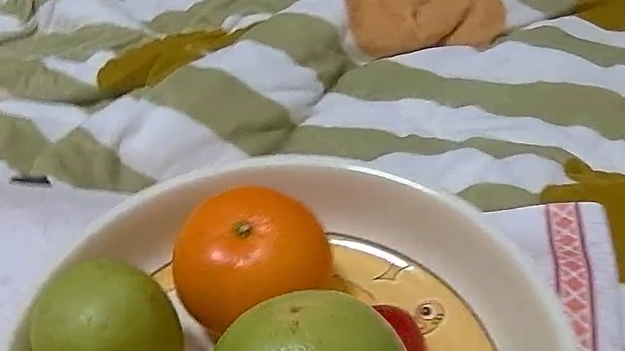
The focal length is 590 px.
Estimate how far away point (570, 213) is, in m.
0.273
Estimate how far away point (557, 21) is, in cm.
72.1
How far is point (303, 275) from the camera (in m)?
0.198
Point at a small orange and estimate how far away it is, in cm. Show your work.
Pixel: (251, 244)
Edges: (174, 284), (318, 220)
Size in the image = sqrt((318 - 174)**2 + (284 - 220)**2) = 158 px
True size ~ 5.5 cm
Depth = focal length * true size / size in the image = 590 * 5.5 / 158 = 20.5 cm
